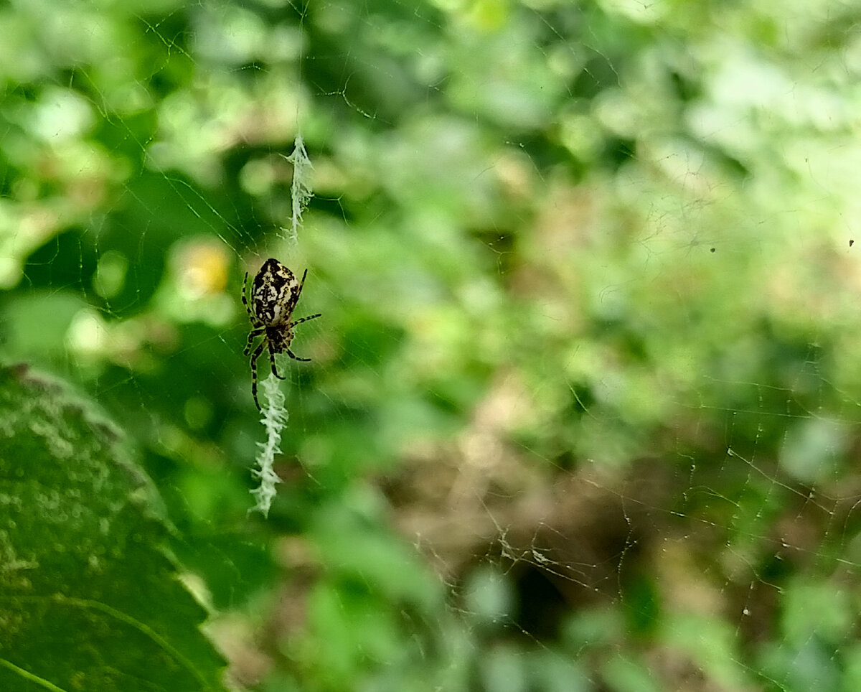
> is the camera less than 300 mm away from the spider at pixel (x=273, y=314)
yes
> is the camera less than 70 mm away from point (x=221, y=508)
no
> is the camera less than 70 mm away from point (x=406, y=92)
no
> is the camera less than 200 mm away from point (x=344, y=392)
yes
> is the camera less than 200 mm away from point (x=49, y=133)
yes
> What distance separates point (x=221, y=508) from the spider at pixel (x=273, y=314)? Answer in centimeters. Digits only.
2.5
